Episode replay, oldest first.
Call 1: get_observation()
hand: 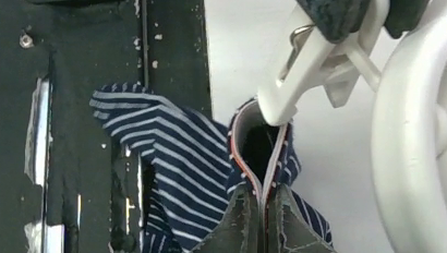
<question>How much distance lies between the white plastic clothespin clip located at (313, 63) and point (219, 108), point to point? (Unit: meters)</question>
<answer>0.21 meters.</answer>
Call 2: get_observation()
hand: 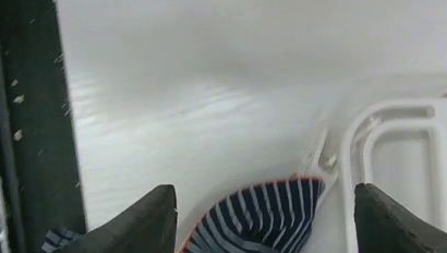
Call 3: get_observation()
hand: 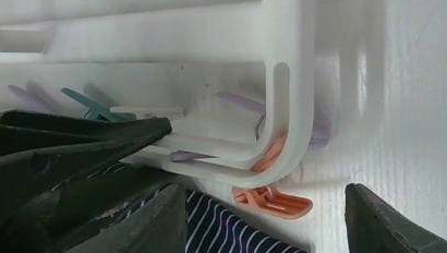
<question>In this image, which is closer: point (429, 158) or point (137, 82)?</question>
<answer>Point (429, 158).</answer>
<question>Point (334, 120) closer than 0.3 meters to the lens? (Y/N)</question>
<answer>Y.</answer>
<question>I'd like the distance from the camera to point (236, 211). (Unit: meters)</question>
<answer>0.27 meters.</answer>
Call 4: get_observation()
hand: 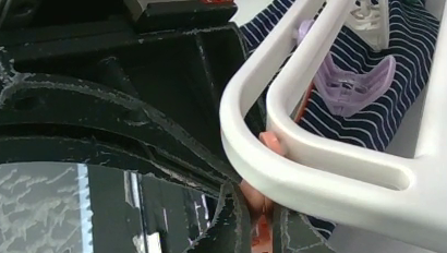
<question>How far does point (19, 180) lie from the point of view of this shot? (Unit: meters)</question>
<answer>0.50 meters.</answer>
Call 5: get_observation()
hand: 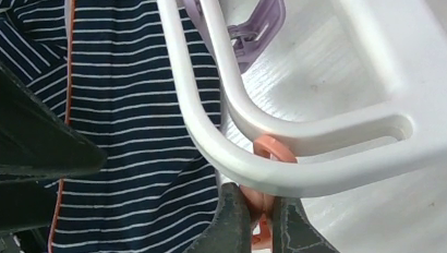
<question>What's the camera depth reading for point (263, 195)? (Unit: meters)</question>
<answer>0.12 meters.</answer>
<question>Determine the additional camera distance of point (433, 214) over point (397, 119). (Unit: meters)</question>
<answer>0.10 meters.</answer>
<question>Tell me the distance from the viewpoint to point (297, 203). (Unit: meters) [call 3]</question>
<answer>0.24 meters.</answer>
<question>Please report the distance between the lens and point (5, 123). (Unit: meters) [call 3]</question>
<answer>0.22 meters.</answer>
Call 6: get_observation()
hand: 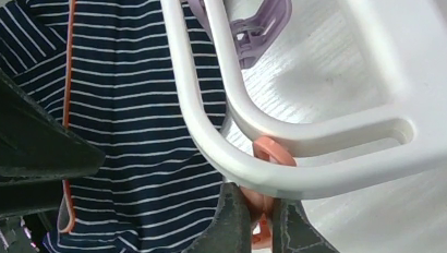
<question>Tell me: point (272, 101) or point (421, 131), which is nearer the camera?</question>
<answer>Point (421, 131).</answer>
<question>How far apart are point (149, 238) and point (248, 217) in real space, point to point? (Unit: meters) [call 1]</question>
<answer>0.19 meters.</answer>
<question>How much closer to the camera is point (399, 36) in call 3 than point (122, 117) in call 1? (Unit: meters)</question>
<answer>0.10 meters.</answer>
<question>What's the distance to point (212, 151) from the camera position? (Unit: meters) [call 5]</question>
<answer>0.12 meters.</answer>
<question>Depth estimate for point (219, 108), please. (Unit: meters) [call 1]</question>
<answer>0.31 meters.</answer>
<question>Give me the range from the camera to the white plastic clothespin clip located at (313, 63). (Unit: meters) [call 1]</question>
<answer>0.11 meters.</answer>
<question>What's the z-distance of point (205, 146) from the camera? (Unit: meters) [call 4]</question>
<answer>0.17 meters.</answer>
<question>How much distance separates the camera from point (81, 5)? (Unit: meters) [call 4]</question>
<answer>0.15 meters.</answer>
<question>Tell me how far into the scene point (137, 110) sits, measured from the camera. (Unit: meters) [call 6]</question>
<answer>0.27 meters.</answer>
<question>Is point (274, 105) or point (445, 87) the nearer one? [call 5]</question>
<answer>Point (445, 87).</answer>
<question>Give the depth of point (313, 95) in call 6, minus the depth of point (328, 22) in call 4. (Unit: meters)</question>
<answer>0.09 meters.</answer>
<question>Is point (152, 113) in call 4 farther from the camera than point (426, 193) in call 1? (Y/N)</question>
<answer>Y.</answer>
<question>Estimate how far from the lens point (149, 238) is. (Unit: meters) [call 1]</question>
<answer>0.29 meters.</answer>
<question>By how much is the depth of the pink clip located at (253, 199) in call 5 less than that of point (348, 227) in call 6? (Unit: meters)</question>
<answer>0.11 meters.</answer>
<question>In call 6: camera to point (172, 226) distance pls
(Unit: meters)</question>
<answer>0.25 meters.</answer>
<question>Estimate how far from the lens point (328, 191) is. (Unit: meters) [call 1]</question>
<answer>0.29 meters.</answer>
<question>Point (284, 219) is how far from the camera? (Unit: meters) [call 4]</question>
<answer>0.11 meters.</answer>
